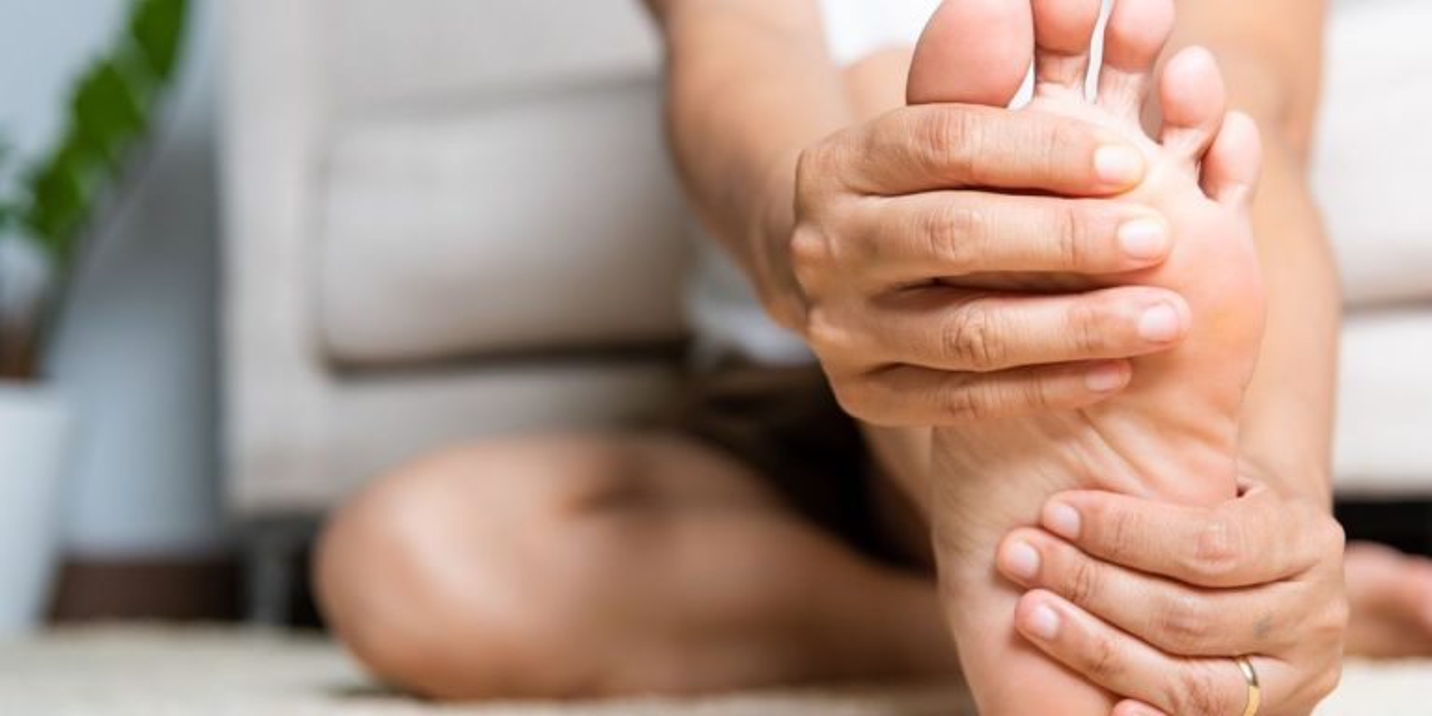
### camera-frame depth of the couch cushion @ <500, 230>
72.0 inches.

